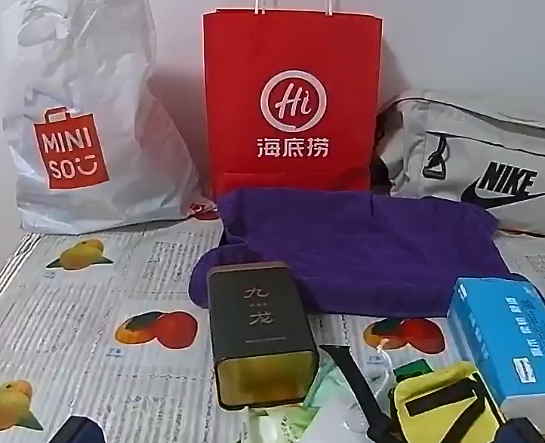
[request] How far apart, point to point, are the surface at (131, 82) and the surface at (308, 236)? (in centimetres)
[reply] 29 centimetres
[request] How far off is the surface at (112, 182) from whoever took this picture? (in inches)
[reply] 21 inches
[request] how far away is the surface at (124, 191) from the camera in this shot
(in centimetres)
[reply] 56 centimetres
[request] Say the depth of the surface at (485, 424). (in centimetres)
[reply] 27 centimetres
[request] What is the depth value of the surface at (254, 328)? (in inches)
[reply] 14 inches
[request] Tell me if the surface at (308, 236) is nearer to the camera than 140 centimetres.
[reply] yes
